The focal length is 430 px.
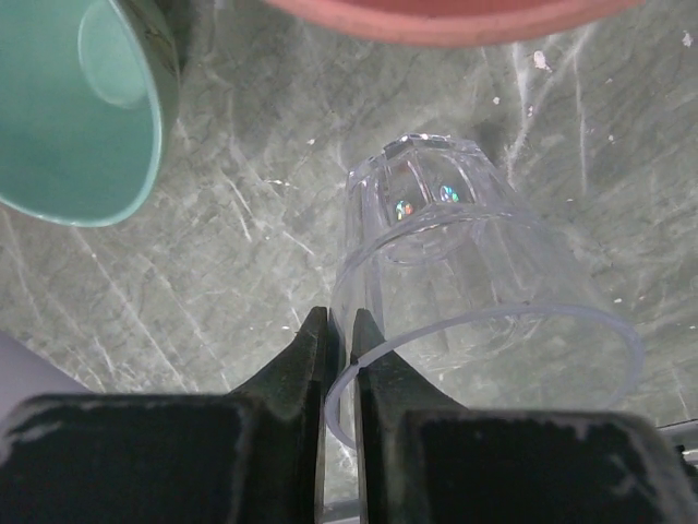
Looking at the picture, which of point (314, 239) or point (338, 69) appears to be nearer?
point (338, 69)

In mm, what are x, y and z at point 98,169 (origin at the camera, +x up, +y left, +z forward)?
(38, 99, 168)

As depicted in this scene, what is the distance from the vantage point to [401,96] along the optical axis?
17.3cm

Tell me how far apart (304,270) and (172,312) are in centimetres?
9.6

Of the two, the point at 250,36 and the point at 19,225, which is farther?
the point at 19,225

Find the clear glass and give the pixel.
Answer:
(436, 251)

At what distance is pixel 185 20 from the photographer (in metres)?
0.166

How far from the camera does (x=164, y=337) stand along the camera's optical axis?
11.09 inches

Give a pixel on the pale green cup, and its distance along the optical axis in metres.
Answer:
(76, 109), 0.178 metres

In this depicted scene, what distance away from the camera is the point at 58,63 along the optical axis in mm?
170

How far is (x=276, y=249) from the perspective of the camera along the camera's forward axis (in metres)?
0.227

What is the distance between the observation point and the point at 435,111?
17.5 cm

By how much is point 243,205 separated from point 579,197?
0.157 metres

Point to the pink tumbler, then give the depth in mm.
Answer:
[436,16], 46 mm

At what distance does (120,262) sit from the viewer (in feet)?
0.811

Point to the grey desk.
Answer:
[251,218]

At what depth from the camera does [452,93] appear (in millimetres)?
170

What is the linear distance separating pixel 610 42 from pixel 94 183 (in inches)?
7.86

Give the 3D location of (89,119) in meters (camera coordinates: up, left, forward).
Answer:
(0.062, 0.110, 0.180)

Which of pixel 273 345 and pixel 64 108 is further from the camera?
pixel 273 345

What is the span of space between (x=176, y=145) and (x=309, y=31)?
3.23 inches
